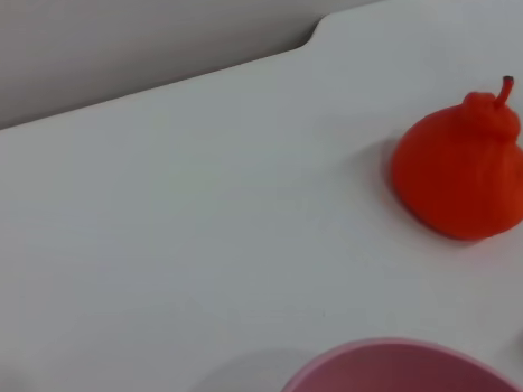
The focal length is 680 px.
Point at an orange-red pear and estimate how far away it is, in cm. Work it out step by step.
Location: (463, 169)
Endpoints: (441, 110), (499, 233)
Apparent size = √((499 - 441)² + (233 - 110)²) = 136 px
Actual size ≈ 8.2 cm
Distance from the camera = focal length · actual size / apparent size = 680 · 8.2 / 136 = 41.0 cm
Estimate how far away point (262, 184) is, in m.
0.407
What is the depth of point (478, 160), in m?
0.395
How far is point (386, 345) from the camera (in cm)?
27.1
